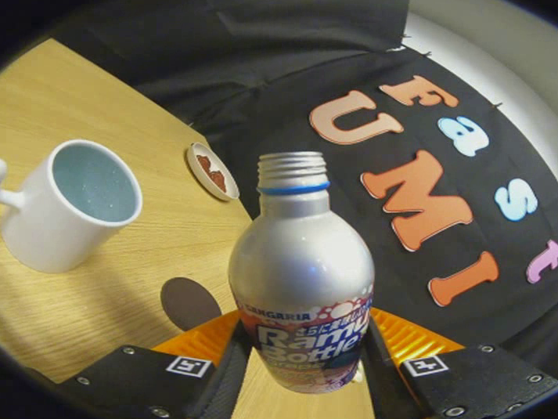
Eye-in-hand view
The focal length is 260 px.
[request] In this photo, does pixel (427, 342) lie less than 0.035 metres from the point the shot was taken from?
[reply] no
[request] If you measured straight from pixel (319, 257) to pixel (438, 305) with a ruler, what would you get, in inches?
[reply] approx. 34.1 inches
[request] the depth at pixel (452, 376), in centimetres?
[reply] approx. 5.2 centimetres
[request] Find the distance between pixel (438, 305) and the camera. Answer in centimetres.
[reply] approx. 68.8 centimetres
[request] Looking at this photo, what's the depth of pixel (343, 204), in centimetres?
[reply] approx. 84.1 centimetres
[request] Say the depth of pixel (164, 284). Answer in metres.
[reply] approx. 0.265 metres
